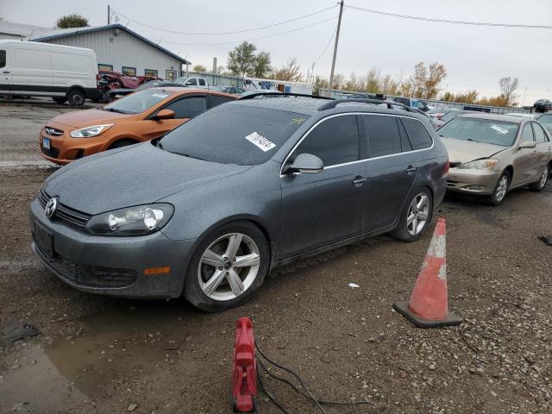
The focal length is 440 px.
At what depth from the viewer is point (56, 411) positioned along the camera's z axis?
2.32 meters

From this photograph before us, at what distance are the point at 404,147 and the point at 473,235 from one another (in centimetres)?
197

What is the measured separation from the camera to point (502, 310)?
3893 mm

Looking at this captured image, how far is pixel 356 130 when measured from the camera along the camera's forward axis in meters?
4.41

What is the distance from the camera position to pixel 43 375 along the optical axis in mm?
2580

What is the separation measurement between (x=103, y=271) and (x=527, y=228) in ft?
20.6

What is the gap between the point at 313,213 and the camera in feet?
12.7

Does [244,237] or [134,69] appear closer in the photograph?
[244,237]

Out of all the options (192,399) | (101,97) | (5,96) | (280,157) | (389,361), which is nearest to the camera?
(192,399)

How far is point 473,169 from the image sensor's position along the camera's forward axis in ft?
24.7

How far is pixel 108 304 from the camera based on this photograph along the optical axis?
11.1 ft

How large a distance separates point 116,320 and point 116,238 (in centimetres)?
70

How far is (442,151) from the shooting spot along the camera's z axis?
5.72 metres

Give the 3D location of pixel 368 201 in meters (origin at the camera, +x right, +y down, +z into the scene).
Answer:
(0.95, -0.06, 4.46)

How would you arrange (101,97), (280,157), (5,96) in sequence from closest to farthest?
(280,157), (5,96), (101,97)

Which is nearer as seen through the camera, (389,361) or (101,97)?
(389,361)

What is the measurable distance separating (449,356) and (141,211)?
2403 mm

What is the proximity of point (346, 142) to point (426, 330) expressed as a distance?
188 centimetres

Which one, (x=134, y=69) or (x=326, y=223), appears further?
(x=134, y=69)

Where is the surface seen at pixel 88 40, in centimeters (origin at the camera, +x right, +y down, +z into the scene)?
(-1485, -1314, 3453)

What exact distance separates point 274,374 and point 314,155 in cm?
186

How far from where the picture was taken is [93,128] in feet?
21.5

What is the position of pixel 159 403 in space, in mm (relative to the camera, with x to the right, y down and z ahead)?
(-657, 1103, 2451)
